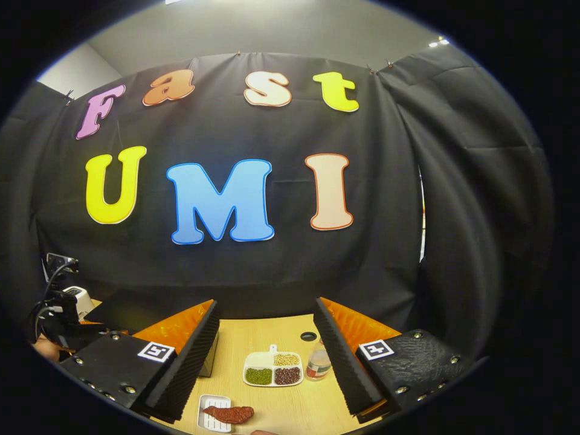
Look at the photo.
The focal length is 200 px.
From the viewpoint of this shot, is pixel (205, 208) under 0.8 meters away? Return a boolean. True
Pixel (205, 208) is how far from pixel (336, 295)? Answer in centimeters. About 57.3 centimeters.
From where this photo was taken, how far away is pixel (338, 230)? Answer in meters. About 0.631 meters.
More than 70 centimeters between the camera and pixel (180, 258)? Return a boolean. False
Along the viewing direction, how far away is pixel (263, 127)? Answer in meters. About 0.570 meters.
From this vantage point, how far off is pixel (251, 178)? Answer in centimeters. About 56.4 centimeters.
